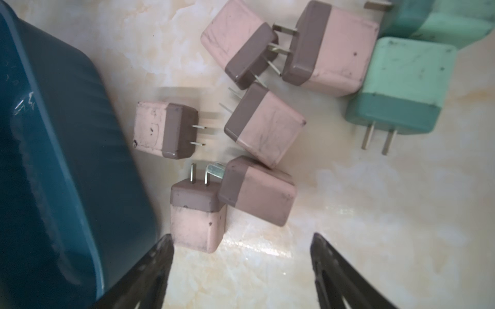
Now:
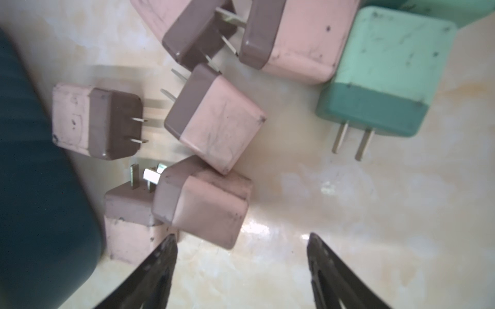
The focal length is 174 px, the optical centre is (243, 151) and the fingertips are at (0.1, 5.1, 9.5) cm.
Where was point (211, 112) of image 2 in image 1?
[263, 118]
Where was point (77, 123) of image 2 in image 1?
[154, 130]
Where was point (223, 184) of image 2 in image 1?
[274, 174]
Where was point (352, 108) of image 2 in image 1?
[378, 111]
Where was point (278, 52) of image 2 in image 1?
[318, 72]
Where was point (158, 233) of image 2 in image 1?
[215, 219]
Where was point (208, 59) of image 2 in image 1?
[258, 79]
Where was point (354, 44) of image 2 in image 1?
[376, 64]
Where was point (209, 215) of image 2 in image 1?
[267, 196]
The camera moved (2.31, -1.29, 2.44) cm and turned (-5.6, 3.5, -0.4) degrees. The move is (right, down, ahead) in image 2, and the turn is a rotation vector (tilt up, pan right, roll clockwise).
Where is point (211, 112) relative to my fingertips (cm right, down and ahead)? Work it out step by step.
In image 1: (263, 118)
Lens distortion: small
Without the rotation = (263, 118) rotated by (5.6, -3.5, 0.4) degrees = (253, 100)
Shift in x = 253 - 211 = 42 px
Pixels from centre = 253 - 243 = 10 px
Depth = (focal length * move right - pixels from centre * move ahead) / shift = (174 * 2.31 - 10 * 2.44) / 42 = (401.94 - 24.4) / 42 = 377.54 / 42 = 9.0 cm
Right of the camera = (x - centre x) * depth / focal length = (211 - 243) * 9.0 / 174 = -1.7 cm
Down from the camera = (y - centre y) * depth / focal length = (112 - 151) * 9.0 / 174 = -2.0 cm
Offset = (right, down, depth) - fingertips = (-1.7, -2.0, 9.0) - (0.1, 5.1, 9.5) = (-1.8, -7.1, -0.5) cm
Between the fingers? no
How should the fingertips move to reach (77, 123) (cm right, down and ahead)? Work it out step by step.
In image 1: (154, 130)
Lens distortion: small
Without the rotation = (154, 130) rotated by (5.6, -3.5, 0.4) degrees = (139, 111)
Shift in x = 139 - 77 = 62 px
Pixels from centre = 139 - 243 = -104 px
Depth = (focal length * move right - pixels from centre * move ahead) / shift = (174 * 2.31 - (-104) * 2.44) / 62 = (401.94 - (-253.76)) / 62 = 655.7 / 62 = 10.6 cm
Right of the camera = (x - centre x) * depth / focal length = (77 - 243) * 10.6 / 174 = -10.1 cm
Down from the camera = (y - centre y) * depth / focal length = (123 - 151) * 10.6 / 174 = -1.7 cm
Offset = (right, down, depth) - fingertips = (-10.1, -1.7, 10.6) - (0.1, 5.1, 9.5) = (-10.2, -6.8, 1.1) cm
Between the fingers? no
